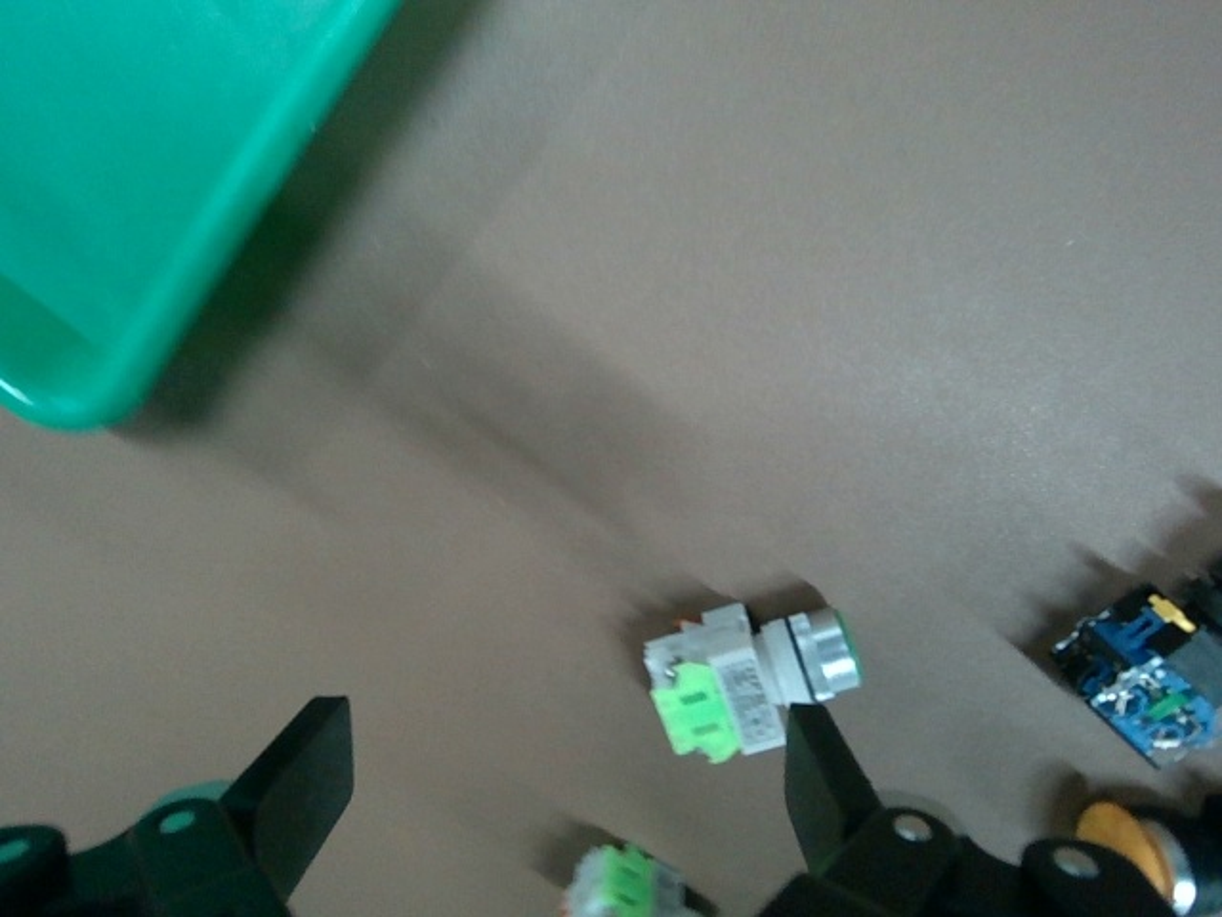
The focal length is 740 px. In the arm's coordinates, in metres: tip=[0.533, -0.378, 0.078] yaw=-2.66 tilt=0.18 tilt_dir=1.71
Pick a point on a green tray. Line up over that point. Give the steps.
Green tray: pixel (159, 119)
Going straight down, the gripper lands at: (601, 587)
Gap right in the image ≈ -0.122 m
Gap up in the image ≈ 0.148 m
Image right, in the arm's axes = (cos(yaw), sin(yaw)) = (cos(-2.66), sin(-2.66)) = (-0.886, -0.463)
Image up, in the arm's axes = (-sin(yaw), cos(yaw)) = (0.463, -0.886)
Move = gap right × image right + gap up × image up = -0.122 × (-0.886, -0.463) + 0.148 × (0.463, -0.886) = (0.177, -0.075) m
Goal = tip + move = (0.533, -0.378) + (0.177, -0.075) = (0.710, -0.453) m
Distance to move = √(0.177² + (-0.075)²) = 0.192 m
Lined up before moving (within 0.02 m)? 0.192 ≥ 0.02, so no
